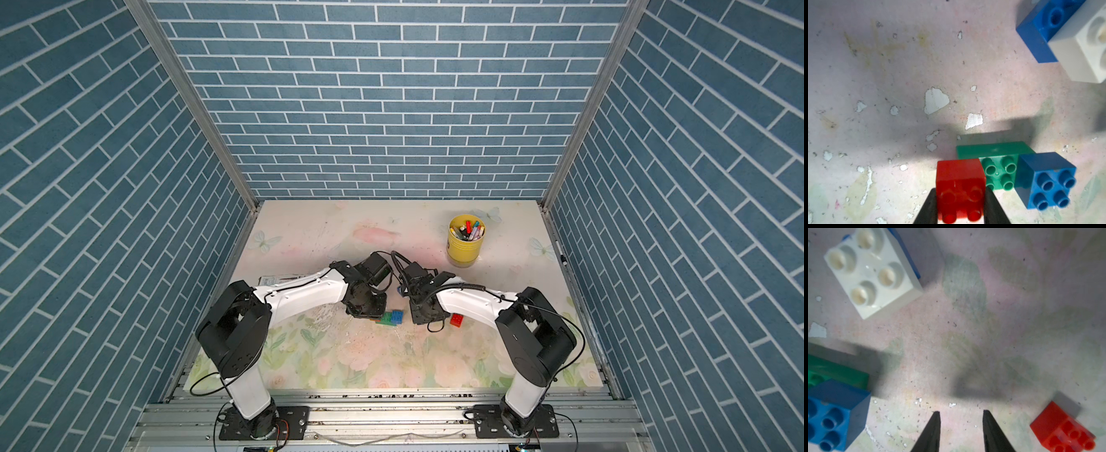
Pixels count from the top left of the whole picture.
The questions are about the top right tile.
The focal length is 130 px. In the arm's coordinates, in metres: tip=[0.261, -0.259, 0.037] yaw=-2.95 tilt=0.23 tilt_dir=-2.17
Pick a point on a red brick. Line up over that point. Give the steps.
Red brick: at (959, 175)
Going straight down, the gripper lands at: (960, 189)
Gap right in the picture: about -0.003 m
Gap up in the picture: about 0.018 m
Picture right, in the arm's axes = (cos(yaw), sin(yaw)) = (cos(-2.95), sin(-2.95)) = (-0.982, -0.190)
Picture up, in the arm's axes = (-sin(yaw), cos(yaw)) = (0.190, -0.982)
Move = gap right * picture right + gap up * picture up = -0.003 * (-0.982, -0.190) + 0.018 * (0.190, -0.982) = (0.006, -0.017) m
New position = tip + move = (0.261, -0.259) + (0.006, -0.017) = (0.267, -0.276) m
Length of the move = sqrt(0.006^2 + (-0.017)^2) = 0.018 m
Lined up before the move (within 0.02 m)? 0.018 < 0.02, so yes
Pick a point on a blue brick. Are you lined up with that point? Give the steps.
Blue brick: at (1046, 179)
Going straight down, the gripper lands at: (960, 189)
Gap right in the picture: about 0.053 m
Gap up in the picture: about 0.013 m
Picture right, in the arm's axes = (cos(yaw), sin(yaw)) = (cos(-2.95), sin(-2.95)) = (-0.982, -0.190)
Picture up, in the arm's axes = (-sin(yaw), cos(yaw)) = (0.190, -0.982)
Move = gap right * picture right + gap up * picture up = 0.053 * (-0.982, -0.190) + 0.013 * (0.190, -0.982) = (-0.050, -0.023) m
New position = tip + move = (0.261, -0.259) + (-0.050, -0.023) = (0.211, -0.282) m
Length of the move = sqrt((-0.050)^2 + (-0.023)^2) = 0.055 m
Lined up (within 0.02 m)? 0.055 >= 0.02, so no
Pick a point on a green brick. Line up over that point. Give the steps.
Green brick: at (998, 169)
Going straight down, the gripper lands at: (960, 189)
Gap right in the picture: about 0.031 m
Gap up in the picture: about 0.006 m
Picture right, in the arm's axes = (cos(yaw), sin(yaw)) = (cos(-2.95), sin(-2.95)) = (-0.982, -0.190)
Picture up, in the arm's axes = (-sin(yaw), cos(yaw)) = (0.190, -0.982)
Move = gap right * picture right + gap up * picture up = 0.031 * (-0.982, -0.190) + 0.006 * (0.190, -0.982) = (-0.029, -0.012) m
New position = tip + move = (0.261, -0.259) + (-0.029, -0.012) = (0.232, -0.271) m
Length of the move = sqrt((-0.029)^2 + (-0.012)^2) = 0.031 m
Lined up before the move (within 0.02 m)? 0.031 >= 0.02, so no
